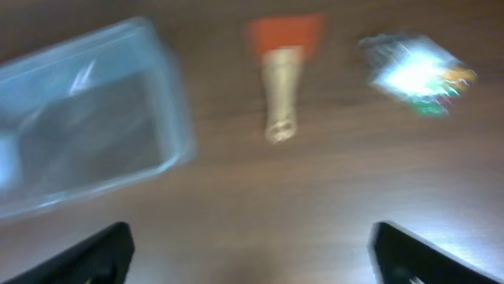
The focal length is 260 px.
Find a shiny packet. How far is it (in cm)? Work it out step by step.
Pixel: (413, 75)
Opposite edges: (366, 37), (452, 98)
Span in the image = √((452 - 366)² + (98 - 37)²) = 105 px
Physical span ≈ 14.4 cm
Depth = focal length · physical span / span in the image = 260 · 14.4 / 105 = 35.7 cm
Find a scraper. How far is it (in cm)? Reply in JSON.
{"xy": [281, 71], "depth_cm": 36.9}
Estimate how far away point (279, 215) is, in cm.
36.7
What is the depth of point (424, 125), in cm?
34.9
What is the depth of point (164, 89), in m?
0.41
